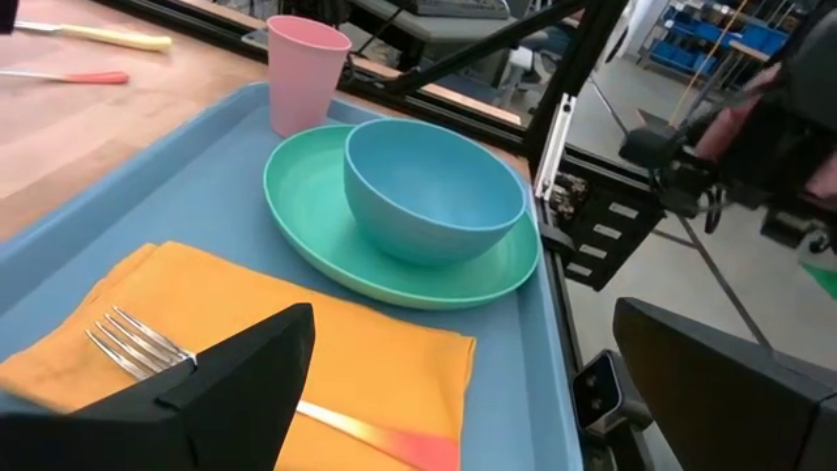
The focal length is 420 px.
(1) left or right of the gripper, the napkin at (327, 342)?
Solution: left
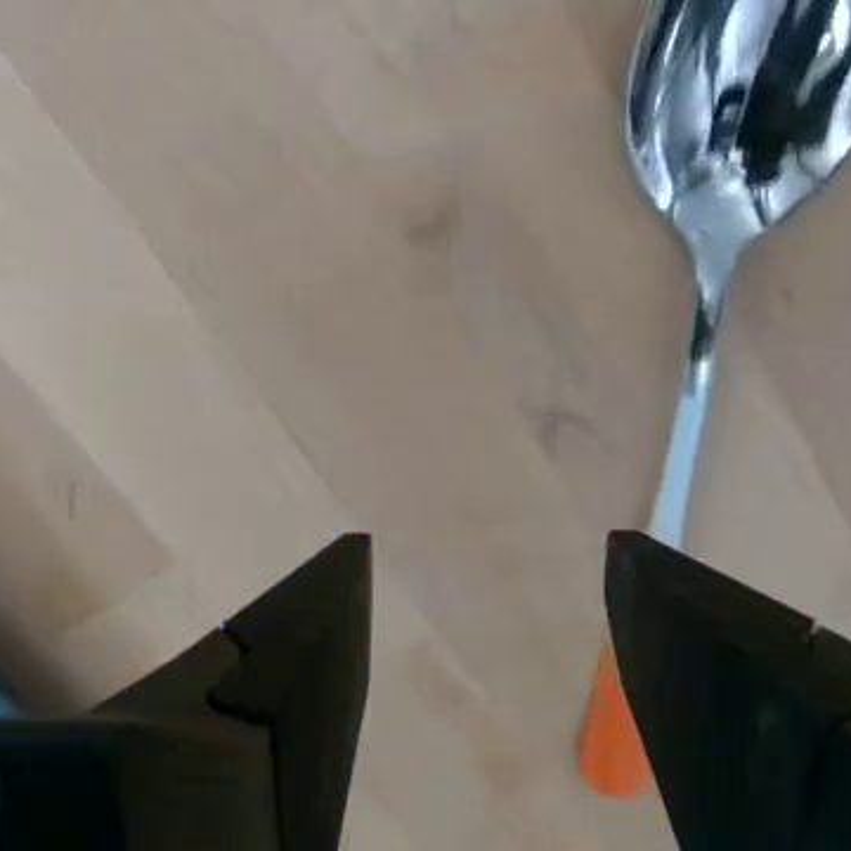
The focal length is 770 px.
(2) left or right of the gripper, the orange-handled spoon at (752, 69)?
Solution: right
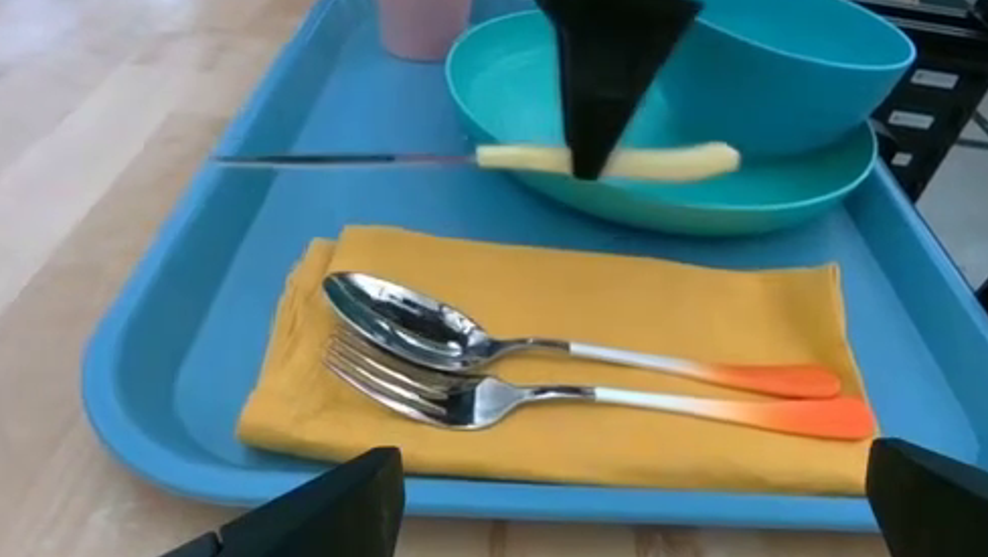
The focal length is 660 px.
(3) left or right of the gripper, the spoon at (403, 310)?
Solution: left
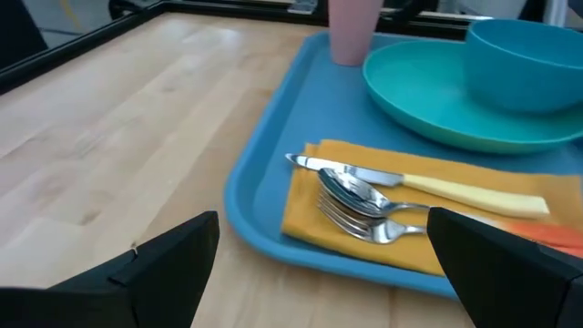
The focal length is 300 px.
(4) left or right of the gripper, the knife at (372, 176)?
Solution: right
